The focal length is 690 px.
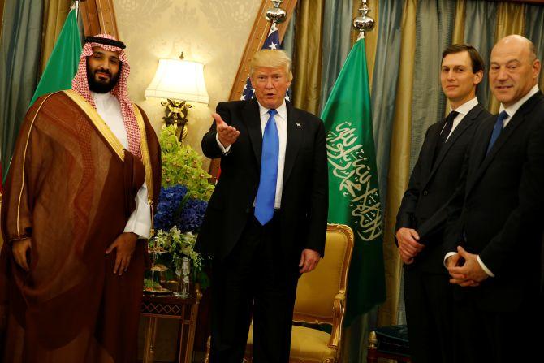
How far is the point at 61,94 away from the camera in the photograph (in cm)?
347

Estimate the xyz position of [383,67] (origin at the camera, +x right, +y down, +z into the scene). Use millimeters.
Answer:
(878, -894, 5441)

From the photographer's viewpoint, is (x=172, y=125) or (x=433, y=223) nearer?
(x=433, y=223)

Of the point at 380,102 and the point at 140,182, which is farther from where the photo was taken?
the point at 380,102

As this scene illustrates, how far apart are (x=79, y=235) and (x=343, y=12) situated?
3.02 m

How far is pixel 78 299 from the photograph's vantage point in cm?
327

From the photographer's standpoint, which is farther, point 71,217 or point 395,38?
point 395,38

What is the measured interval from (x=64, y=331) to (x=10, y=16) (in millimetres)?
2854

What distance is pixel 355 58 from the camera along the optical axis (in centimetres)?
512

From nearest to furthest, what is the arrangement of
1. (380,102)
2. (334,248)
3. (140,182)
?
(140,182)
(334,248)
(380,102)

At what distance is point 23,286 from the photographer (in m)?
3.24

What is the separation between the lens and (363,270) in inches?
194

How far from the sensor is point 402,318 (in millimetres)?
5488

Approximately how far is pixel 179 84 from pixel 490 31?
2.53 m

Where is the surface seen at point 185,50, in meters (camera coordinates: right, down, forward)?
(-0.66, -1.00, 5.32)

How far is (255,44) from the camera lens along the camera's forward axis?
531cm

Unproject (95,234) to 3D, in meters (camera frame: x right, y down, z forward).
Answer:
(-0.85, 0.25, 3.32)

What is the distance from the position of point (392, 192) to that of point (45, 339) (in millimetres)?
3054

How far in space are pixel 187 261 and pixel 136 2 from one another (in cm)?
226

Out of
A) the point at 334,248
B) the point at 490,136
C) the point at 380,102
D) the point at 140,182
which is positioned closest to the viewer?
the point at 490,136

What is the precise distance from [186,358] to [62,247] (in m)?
1.12

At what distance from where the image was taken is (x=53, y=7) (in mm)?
5141

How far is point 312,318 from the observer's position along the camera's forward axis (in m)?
4.42
